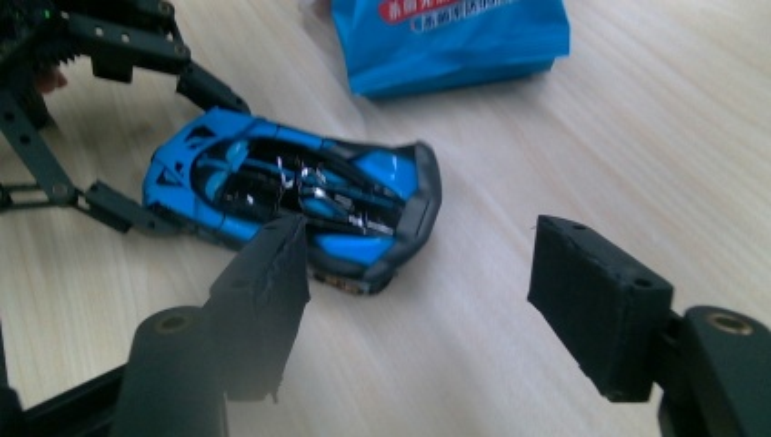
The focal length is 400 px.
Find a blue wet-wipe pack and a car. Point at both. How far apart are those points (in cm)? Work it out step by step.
Blue wet-wipe pack: at (424, 46), depth ≈ 19.6 cm
Car: at (244, 170), depth ≈ 18.2 cm
Difference in the image plane ≈ 10.5 cm
Depth difference = 19.6 − 18.2 = 1.4 cm
Total distance = √(difference in the image plane² + depth difference²) = √(10.5² + 1.4²) = 10.6 cm
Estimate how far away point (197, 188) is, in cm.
18.5
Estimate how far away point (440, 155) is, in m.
0.21
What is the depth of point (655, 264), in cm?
17.3
